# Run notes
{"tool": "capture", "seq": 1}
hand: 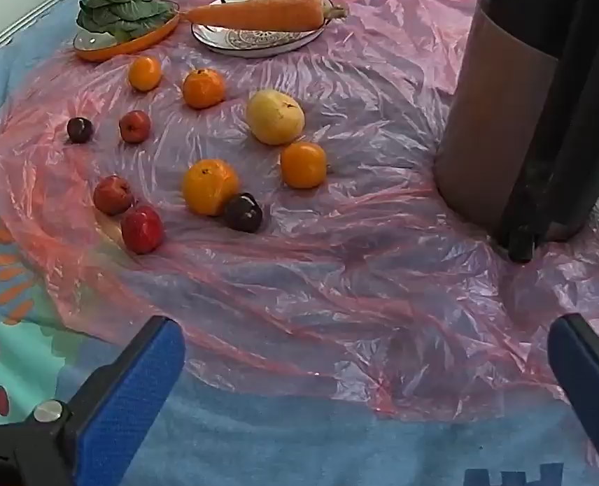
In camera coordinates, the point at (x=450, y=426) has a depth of 22.1 cm.
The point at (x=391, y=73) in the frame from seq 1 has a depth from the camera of 41.2 cm.
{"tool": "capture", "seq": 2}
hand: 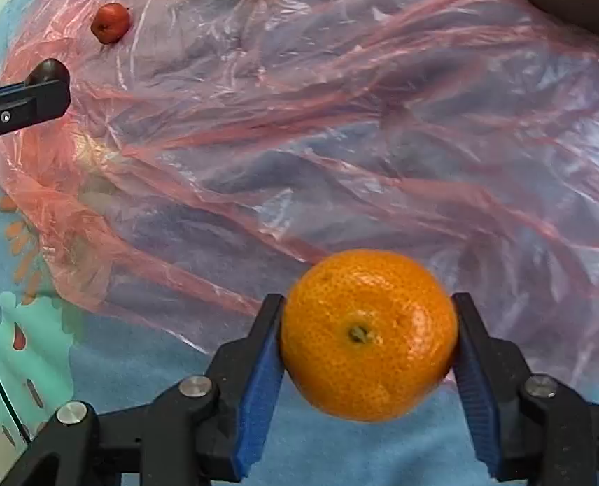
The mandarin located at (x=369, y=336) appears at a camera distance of 9.6 cm.
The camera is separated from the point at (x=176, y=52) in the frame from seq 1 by 49.3 cm.
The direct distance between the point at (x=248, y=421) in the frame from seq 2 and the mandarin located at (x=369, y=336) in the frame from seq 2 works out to 3.4 cm.
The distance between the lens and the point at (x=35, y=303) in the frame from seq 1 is 29.4 cm.
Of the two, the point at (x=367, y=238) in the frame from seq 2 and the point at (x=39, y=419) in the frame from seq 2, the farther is the point at (x=39, y=419) in the frame from seq 2.
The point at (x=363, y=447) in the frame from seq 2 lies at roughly 15.0 cm from the camera.
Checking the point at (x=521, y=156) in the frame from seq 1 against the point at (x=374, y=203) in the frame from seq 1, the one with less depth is the point at (x=521, y=156) in the frame from seq 1.
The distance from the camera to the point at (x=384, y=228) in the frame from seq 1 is 30.4 cm.
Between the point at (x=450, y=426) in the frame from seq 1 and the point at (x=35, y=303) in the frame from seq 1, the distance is 30.7 cm.
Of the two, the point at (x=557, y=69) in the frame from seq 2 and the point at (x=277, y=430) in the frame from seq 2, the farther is the point at (x=277, y=430) in the frame from seq 2.
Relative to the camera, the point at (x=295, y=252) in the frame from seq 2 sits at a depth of 17.6 cm.
